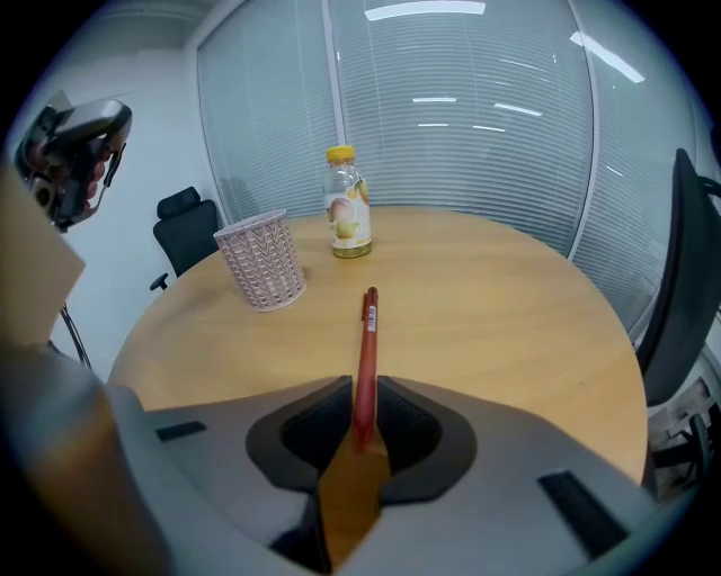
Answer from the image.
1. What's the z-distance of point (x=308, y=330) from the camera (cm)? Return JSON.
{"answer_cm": 16.4}
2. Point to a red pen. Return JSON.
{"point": [367, 332]}
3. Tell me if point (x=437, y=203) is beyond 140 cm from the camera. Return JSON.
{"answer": false}
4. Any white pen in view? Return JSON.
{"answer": false}
